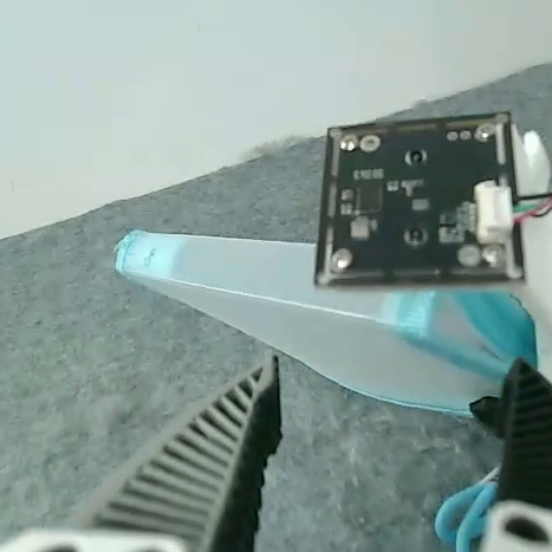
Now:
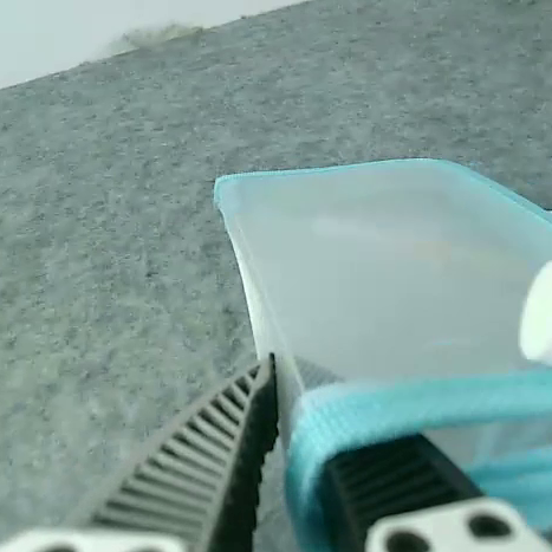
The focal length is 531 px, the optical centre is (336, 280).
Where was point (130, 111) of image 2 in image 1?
[260, 208]
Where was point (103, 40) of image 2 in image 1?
[238, 151]
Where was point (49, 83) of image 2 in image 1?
[197, 184]
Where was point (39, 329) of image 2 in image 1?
[199, 379]
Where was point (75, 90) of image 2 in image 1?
[216, 190]
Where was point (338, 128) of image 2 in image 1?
hidden
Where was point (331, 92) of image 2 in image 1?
hidden
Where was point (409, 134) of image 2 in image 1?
hidden
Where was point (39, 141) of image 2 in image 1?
[192, 231]
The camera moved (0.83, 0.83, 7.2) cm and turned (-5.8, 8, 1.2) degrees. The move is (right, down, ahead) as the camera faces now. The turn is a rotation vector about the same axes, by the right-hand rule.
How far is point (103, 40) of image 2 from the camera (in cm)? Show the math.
In image 1: (238, 151)
Lens distortion: small
With the camera's turn undone = (238, 151) rotated by (5.8, -8, -1.2) degrees = (151, 89)
Parallax in y = 89 - 40 = 49 px
Pixels from centre = 89 - 280 = -191 px
Depth = (focal length * move down - pixels from centre * move ahead) / parallax = (531 * 0.83 - (-191) * 7.2) / 49 = (440.73 - (-1375.2)) / 49 = 1815.93 / 49 = 37.1 cm
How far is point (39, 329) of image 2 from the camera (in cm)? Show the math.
In image 1: (199, 379)
Lens distortion: small
With the camera's turn undone = (199, 379) rotated by (5.8, -8, -1.2) degrees = (121, 331)
Parallax in x = 121 - 39 = 82 px
Pixels from centre = 121 - 336 = -215 px
Depth = (focal length * move right - pixels from centre * move ahead) / parallax = (531 * 0.83 - (-215) * 7.2) / 82 = (440.73 - (-1548)) / 82 = 1988.73 / 82 = 24.3 cm
